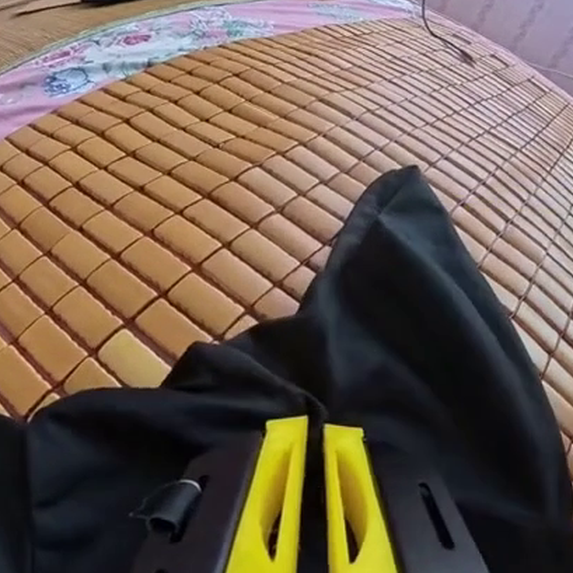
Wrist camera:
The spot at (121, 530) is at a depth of 149 millimeters.
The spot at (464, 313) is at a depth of 221 millimeters.
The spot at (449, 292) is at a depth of 229 millimeters.
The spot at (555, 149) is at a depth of 478 millimeters.
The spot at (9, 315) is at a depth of 211 millimeters.
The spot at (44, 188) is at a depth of 279 millimeters.
